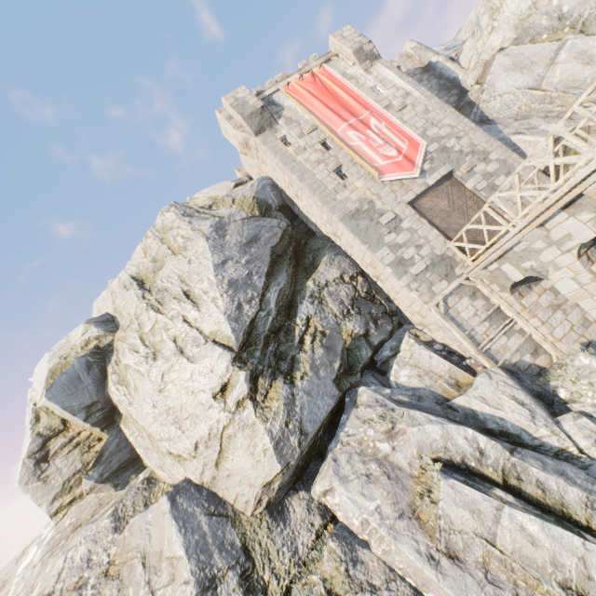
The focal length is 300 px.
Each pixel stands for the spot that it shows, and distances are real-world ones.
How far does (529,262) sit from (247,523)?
12.8m

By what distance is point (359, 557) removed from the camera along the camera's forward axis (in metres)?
8.41

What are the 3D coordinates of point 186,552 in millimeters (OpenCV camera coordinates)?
(-3396, 7772, 9094)

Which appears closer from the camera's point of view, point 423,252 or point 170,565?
point 170,565

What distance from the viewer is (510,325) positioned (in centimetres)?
1159

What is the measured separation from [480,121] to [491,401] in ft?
54.4

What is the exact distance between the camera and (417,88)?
16.1m

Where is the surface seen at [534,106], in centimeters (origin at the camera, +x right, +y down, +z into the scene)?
(1264, -1024, 1595)

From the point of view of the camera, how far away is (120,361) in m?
14.5

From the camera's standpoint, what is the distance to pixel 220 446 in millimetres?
10781

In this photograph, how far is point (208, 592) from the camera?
27.0 feet

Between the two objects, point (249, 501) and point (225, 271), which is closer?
point (249, 501)

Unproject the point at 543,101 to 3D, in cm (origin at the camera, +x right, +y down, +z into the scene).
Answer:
(1289, -1030, 1566)

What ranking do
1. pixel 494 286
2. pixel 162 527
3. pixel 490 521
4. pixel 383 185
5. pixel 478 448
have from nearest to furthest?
pixel 490 521, pixel 478 448, pixel 162 527, pixel 494 286, pixel 383 185

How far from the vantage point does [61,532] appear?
13406mm

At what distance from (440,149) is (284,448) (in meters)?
15.2

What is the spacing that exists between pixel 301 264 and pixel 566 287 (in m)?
10.2

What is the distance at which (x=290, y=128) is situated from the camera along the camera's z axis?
50.9 feet

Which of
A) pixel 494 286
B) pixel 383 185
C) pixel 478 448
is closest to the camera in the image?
pixel 478 448

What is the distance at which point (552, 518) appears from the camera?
23.7 feet

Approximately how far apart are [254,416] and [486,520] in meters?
6.91

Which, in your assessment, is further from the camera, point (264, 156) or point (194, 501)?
point (264, 156)

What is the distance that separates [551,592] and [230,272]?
1290cm
